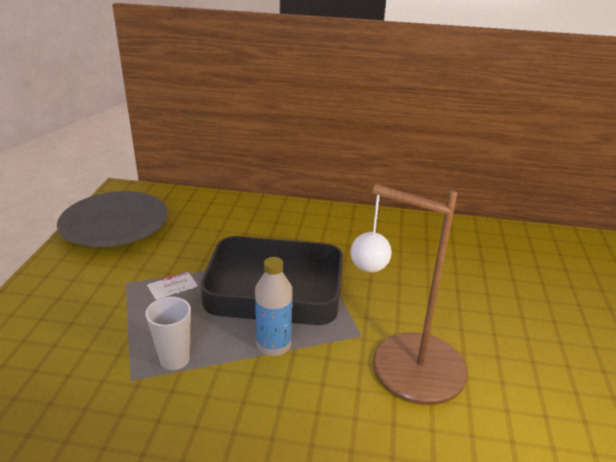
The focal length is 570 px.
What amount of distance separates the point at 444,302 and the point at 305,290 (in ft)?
0.89

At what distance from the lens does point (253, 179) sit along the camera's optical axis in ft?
5.38

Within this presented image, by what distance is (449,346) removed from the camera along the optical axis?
3.228 feet

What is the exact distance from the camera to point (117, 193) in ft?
4.52

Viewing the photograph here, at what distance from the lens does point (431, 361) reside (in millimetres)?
952

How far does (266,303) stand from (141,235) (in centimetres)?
45.8

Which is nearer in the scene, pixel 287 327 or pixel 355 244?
pixel 355 244

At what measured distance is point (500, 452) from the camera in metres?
0.82

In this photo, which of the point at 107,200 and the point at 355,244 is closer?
the point at 355,244

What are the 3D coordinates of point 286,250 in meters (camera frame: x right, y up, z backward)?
(-0.045, -0.041, -1.191)

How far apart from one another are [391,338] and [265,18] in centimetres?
85.0

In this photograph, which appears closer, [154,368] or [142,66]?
[154,368]

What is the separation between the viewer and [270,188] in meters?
1.65

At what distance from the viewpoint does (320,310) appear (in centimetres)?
101.9

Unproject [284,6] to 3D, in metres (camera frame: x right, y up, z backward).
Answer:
(-0.112, 1.065, -2.693)

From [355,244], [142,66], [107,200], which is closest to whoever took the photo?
[355,244]

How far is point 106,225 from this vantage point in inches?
50.79

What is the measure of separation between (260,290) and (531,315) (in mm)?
533

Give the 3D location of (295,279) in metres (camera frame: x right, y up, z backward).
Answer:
(-0.024, -0.098, -1.145)

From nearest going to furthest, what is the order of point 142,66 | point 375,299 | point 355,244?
point 355,244 < point 375,299 < point 142,66

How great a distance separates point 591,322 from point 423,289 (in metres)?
0.31

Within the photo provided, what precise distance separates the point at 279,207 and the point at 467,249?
0.45 m

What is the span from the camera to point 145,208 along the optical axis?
53.08 inches
